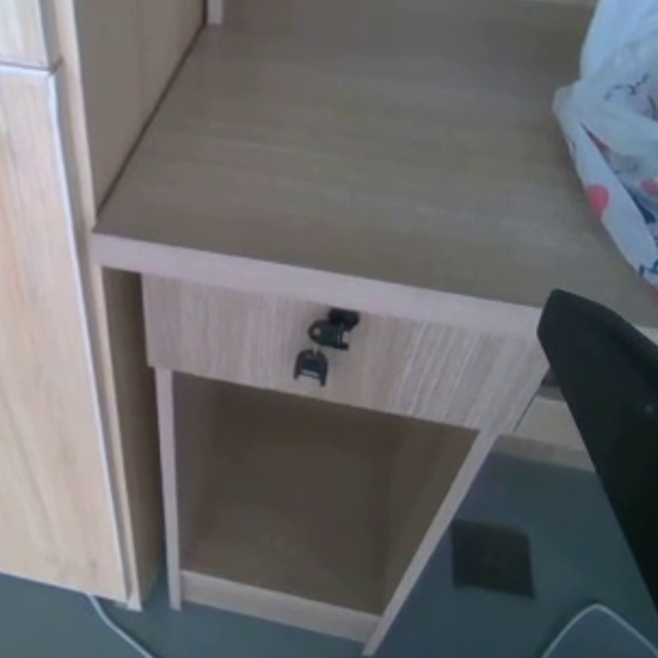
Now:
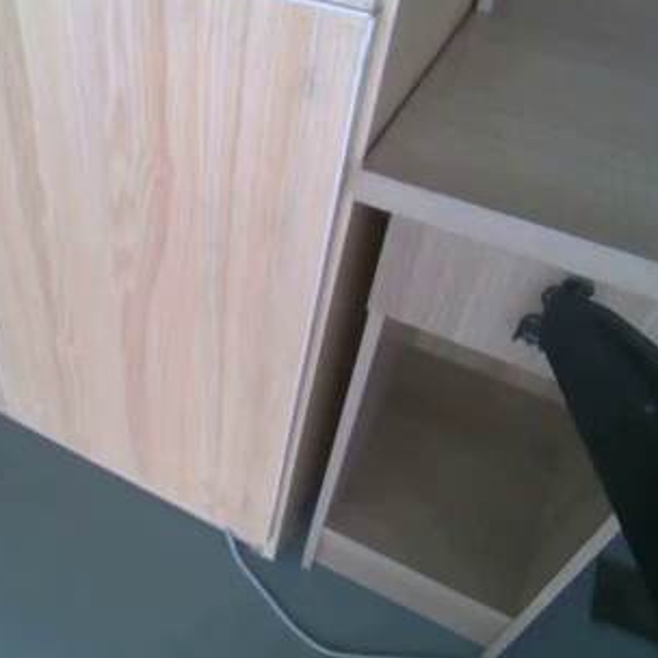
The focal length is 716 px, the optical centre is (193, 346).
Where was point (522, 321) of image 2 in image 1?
[299, 358]
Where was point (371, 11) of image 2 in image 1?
[48, 68]
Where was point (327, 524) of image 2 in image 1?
[183, 567]
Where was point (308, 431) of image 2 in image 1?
[133, 487]
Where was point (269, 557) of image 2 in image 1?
[136, 608]
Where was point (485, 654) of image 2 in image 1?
[365, 651]
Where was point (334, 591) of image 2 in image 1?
[208, 627]
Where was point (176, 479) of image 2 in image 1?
[16, 557]
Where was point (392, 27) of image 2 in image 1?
[81, 77]
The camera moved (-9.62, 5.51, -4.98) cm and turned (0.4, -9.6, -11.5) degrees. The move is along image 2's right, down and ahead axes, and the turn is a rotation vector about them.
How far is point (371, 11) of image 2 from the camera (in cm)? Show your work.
Match in image 1: (48, 68)
Lens distortion: small
Corrected for the turn = (48, 68) rotated by (-0.4, 9.6, 11.5) degrees = (226, 66)
Disparity in x = 226 - 371 = -145 px
Pixels from centre = 226 - 193 = 33 px
Depth = (focal length * move right - pixels from centre * move ahead) / disparity = (716 * (-9.62) - 33 * (-4.98)) / (-145) = (-6887.92 - (-164.34)) / (-145) = -6723.58 / (-145) = 46.4 cm
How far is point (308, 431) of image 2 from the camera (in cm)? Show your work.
Match in image 1: (133, 487)
Lens distortion: small
Corrected for the turn = (133, 487) rotated by (-0.4, 9.6, 11.5) degrees = (225, 489)
Disparity in x = 225 - 308 = -83 px
Pixels from centre = 225 - 193 = 32 px
Depth = (focal length * move right - pixels from centre * move ahead) / disparity = (716 * (-9.62) - 32 * (-4.98)) / (-83) = (-6887.92 - (-159.36)) / (-83) = -6728.56 / (-83) = 81.1 cm
